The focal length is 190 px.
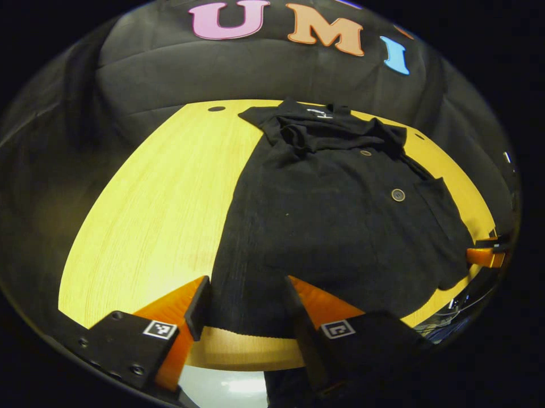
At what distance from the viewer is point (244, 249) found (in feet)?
0.500

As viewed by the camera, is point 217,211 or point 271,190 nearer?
point 217,211

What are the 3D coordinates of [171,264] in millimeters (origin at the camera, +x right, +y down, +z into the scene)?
(-88, 62, 133)

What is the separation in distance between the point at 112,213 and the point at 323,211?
255 millimetres

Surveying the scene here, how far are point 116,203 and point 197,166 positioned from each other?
0.429ft

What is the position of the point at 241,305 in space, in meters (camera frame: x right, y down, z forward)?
(-0.021, 0.090, 0.117)

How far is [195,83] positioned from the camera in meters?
0.478

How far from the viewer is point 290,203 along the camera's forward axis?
0.638ft

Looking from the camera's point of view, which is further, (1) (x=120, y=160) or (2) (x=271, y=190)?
(1) (x=120, y=160)

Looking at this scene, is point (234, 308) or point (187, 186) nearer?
point (234, 308)

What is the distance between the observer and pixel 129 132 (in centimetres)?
53.5

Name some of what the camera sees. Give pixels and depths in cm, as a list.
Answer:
- yellow wooden counter (157, 215): 16.8 cm

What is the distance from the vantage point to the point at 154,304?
7.6 cm

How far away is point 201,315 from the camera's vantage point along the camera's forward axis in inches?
3.68

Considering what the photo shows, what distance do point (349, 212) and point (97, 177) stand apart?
2.447ft

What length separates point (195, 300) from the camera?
9.1cm

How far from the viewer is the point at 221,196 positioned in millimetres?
197

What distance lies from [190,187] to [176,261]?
106 mm
